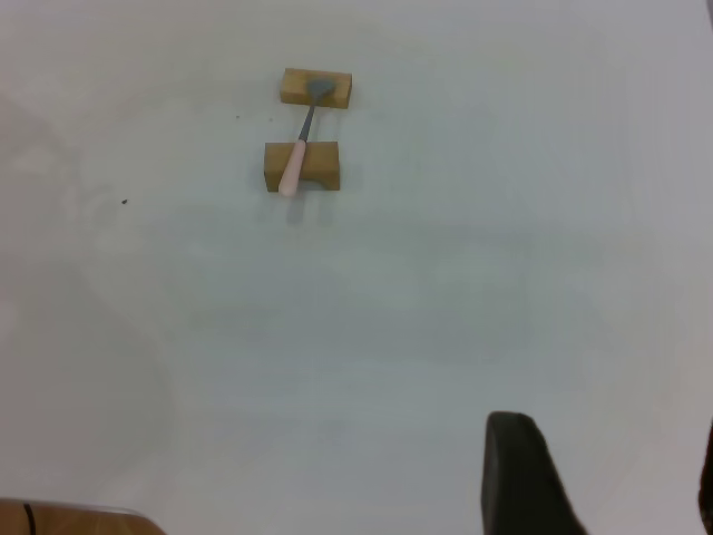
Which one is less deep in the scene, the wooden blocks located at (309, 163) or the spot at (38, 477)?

spot at (38, 477)

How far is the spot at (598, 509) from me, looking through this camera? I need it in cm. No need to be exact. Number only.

46

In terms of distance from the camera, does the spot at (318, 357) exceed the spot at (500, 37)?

No

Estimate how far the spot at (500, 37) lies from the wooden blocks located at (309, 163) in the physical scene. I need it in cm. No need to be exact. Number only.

25

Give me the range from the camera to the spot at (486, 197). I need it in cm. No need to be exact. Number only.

58

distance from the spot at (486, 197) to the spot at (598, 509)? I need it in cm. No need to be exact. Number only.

26

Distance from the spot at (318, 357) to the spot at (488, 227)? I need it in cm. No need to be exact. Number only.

18

